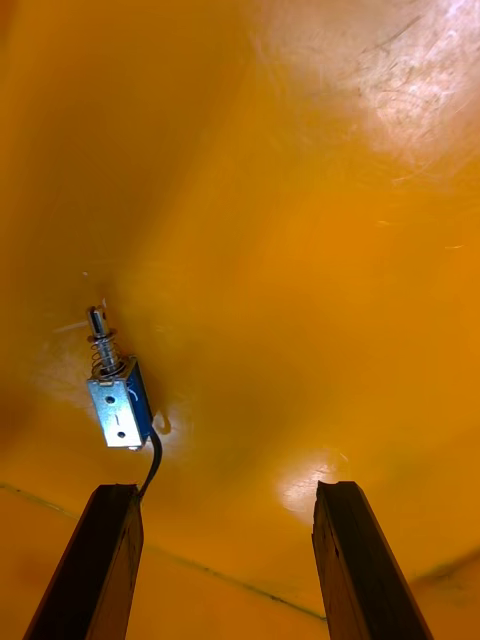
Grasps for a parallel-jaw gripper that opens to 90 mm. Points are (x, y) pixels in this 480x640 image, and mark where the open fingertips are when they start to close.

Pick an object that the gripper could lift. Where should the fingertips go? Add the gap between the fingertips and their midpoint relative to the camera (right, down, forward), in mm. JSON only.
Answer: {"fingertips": [[70, 373], [173, 362]], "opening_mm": 37, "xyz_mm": [-37, 20, 134]}

